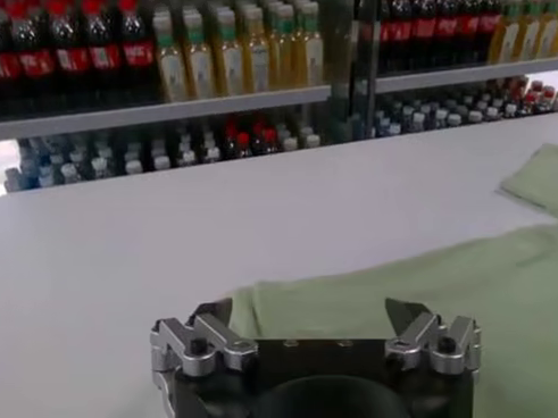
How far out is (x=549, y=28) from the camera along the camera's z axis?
3.617ft

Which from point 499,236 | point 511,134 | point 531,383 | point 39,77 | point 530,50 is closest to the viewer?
point 531,383

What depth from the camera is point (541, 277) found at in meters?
0.303

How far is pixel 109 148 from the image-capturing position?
1.048 meters

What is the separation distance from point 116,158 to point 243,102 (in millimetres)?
410

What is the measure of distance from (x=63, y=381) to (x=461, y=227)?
1.184ft

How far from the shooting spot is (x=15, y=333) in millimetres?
284

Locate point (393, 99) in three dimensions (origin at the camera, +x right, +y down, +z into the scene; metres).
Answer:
(0.396, -0.377, 1.275)

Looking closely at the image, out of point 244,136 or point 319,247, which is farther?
point 244,136

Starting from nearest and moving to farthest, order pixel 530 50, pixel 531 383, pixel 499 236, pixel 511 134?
pixel 531 383 < pixel 499 236 < pixel 511 134 < pixel 530 50

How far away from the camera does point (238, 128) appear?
1.101 metres

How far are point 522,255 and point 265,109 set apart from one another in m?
0.972

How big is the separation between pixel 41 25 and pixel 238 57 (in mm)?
423

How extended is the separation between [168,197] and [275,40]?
2.203ft

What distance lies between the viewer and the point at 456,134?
546mm

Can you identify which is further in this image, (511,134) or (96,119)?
(96,119)

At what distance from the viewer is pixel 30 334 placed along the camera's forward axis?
0.283 m

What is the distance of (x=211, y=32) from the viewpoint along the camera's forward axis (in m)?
0.924

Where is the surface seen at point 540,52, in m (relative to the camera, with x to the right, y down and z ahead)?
(0.822, -0.491, 1.140)

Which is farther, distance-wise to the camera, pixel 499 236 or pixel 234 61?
pixel 234 61

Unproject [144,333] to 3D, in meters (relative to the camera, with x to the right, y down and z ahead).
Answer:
(-0.100, 0.093, 0.280)

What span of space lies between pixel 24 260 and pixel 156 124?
2.931 ft

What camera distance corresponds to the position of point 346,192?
0.428 m
